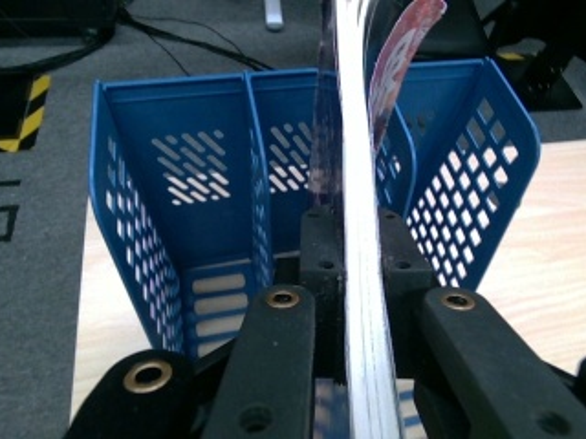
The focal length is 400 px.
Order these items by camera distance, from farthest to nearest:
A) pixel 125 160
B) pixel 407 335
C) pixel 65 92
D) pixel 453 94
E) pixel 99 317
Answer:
pixel 65 92 → pixel 99 317 → pixel 453 94 → pixel 125 160 → pixel 407 335

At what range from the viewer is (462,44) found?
107.4cm

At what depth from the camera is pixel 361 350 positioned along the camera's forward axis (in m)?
0.069

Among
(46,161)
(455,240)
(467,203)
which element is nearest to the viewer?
(467,203)

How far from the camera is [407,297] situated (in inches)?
3.17

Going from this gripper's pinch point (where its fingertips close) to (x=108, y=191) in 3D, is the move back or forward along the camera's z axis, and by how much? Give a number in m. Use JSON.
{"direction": "forward", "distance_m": 0.104}

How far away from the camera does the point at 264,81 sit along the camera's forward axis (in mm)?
252

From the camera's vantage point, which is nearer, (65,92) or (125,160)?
(125,160)

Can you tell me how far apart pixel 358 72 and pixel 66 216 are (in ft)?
4.200

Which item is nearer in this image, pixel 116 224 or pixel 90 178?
pixel 90 178

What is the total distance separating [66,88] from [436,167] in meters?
1.488

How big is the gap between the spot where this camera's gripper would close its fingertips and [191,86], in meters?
0.178

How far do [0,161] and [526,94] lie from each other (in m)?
1.847

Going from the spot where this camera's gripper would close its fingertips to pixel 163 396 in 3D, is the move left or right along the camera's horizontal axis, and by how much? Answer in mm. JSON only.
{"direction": "left", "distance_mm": 34}

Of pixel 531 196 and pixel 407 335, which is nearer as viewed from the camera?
pixel 407 335

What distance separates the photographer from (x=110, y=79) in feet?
4.848

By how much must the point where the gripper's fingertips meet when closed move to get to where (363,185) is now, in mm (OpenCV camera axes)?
(0, -15, -26)

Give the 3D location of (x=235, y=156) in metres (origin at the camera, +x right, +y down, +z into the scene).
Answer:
(-0.044, -0.049, 0.310)

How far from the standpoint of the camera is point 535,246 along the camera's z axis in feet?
1.670

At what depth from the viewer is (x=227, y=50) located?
1.619 meters

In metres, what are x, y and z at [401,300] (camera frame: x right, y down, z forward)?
(0.022, 0.017, 0.081)

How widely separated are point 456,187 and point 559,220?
1.047ft

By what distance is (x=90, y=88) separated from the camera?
144.5 cm

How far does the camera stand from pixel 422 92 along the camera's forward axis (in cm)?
28.6

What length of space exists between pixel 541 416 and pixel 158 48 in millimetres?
1776

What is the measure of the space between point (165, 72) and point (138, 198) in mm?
1392

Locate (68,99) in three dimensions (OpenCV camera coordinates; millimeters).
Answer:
(-775, -415, 1412)
